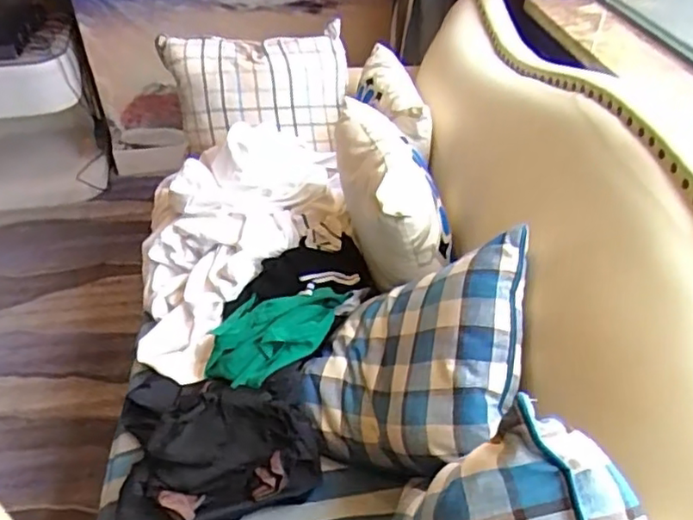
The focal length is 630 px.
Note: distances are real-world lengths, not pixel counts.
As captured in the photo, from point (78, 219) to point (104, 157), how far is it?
0.961ft

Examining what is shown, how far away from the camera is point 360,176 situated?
1.135 metres

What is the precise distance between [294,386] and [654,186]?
0.627m

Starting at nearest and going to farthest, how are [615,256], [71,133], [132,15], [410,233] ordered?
1. [615,256]
2. [410,233]
3. [132,15]
4. [71,133]

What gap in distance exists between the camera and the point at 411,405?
0.871m

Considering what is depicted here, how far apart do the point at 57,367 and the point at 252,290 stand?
799 mm

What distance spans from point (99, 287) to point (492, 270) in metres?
1.437

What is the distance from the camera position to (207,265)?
1.264 m

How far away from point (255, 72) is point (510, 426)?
1.095 m

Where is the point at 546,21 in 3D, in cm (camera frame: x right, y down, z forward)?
(41.5, -49.5, 130.5)

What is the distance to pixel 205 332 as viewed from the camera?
1206 millimetres

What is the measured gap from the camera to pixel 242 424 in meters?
0.971

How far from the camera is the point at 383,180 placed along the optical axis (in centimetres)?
105.8

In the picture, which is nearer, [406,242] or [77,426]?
[406,242]

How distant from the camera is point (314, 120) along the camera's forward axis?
1.519 metres

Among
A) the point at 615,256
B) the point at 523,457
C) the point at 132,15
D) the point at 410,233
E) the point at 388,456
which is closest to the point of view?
the point at 523,457

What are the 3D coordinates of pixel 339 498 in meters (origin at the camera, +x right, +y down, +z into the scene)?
(-0.011, 0.375, 0.983)

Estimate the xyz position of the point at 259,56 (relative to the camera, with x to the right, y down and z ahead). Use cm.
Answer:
(-19.9, -46.7, 144.6)

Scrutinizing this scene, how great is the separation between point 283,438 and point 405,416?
0.204m

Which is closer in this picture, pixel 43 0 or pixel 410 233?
pixel 410 233

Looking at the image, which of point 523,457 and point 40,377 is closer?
point 523,457

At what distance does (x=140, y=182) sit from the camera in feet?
7.661

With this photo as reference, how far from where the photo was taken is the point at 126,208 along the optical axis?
2193 millimetres
